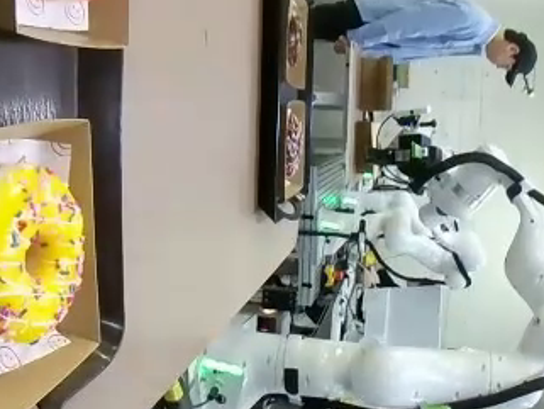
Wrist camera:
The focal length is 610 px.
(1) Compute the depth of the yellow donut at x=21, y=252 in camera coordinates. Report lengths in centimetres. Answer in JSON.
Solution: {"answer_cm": 28.9}
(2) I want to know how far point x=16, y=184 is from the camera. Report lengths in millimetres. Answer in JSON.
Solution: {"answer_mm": 292}
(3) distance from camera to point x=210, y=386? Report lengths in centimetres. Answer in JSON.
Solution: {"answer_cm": 110.5}
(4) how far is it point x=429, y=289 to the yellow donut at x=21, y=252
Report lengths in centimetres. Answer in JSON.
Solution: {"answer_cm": 272.2}
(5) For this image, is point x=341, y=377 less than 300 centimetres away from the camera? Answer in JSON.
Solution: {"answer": true}
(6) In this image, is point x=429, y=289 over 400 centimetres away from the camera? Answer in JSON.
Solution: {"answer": false}
